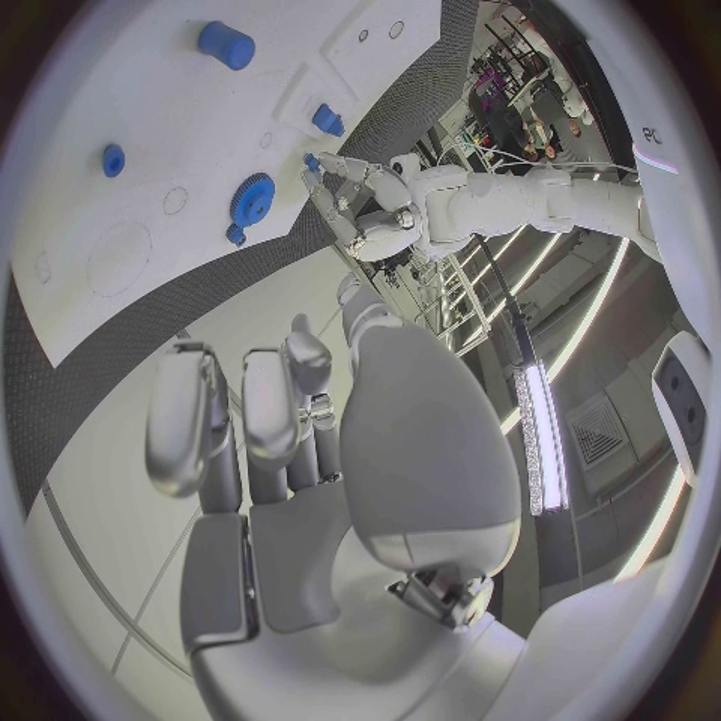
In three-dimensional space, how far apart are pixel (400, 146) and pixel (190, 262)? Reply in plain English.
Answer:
They're about 0.544 m apart.
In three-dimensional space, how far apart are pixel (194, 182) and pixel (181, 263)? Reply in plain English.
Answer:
They're about 0.086 m apart.
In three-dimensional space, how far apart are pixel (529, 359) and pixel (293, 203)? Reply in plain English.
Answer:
They're about 0.704 m apart.
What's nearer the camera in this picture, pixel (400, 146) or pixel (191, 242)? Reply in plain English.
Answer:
Pixel (191, 242), it seems.
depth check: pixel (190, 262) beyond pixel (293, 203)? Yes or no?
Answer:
no
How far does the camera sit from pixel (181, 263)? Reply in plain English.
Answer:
I'd say 0.170 m.
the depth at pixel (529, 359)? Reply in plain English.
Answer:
Pixel (529, 359) sits about 0.482 m away.
